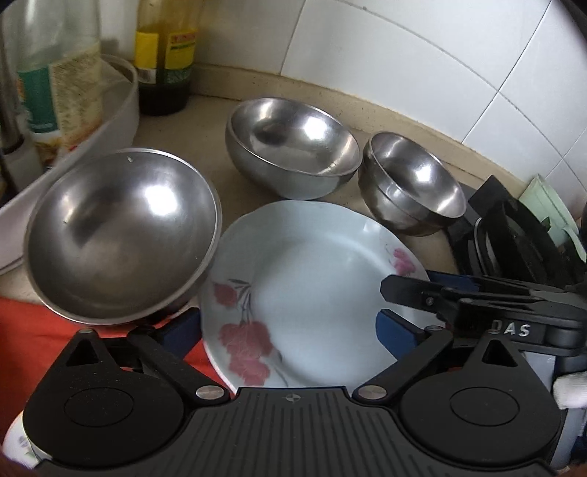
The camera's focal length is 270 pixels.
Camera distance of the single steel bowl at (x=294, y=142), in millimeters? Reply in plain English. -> The camera is separated from the single steel bowl at (x=294, y=142) by 238 mm.
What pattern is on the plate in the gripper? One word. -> Floral
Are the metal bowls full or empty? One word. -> Empty
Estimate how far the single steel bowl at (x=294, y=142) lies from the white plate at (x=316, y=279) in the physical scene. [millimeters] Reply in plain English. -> As the crow flies, the white plate at (x=316, y=279) to the single steel bowl at (x=294, y=142) is 128 mm.
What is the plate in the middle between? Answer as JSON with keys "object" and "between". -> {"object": "plate", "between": "gripper fingers"}
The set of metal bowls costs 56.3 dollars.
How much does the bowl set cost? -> 56.3 dollars
